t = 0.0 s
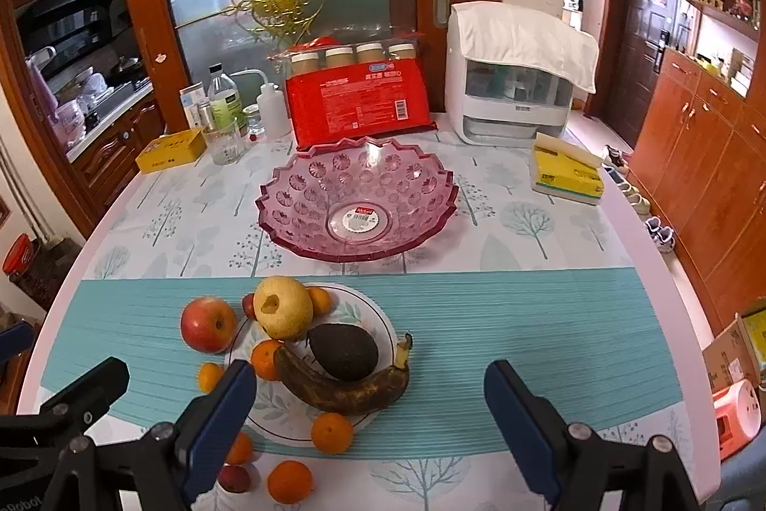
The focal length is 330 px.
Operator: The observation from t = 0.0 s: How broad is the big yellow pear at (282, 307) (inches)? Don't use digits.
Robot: Three inches
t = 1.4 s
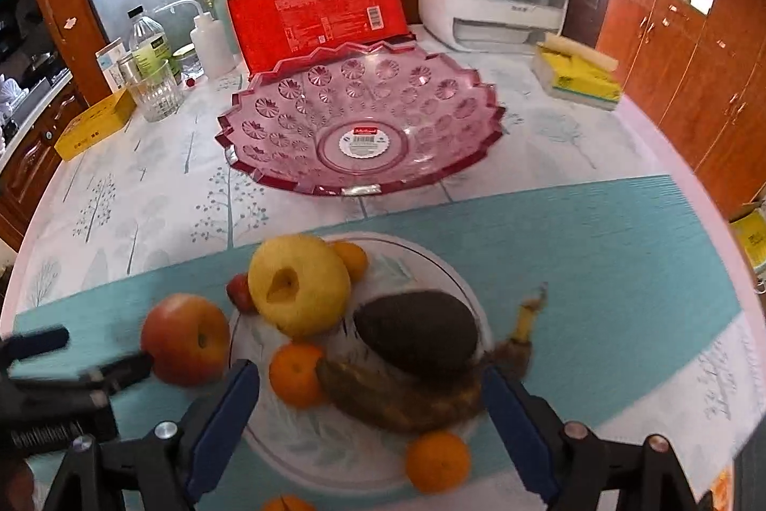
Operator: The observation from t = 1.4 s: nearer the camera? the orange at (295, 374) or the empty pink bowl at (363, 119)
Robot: The orange
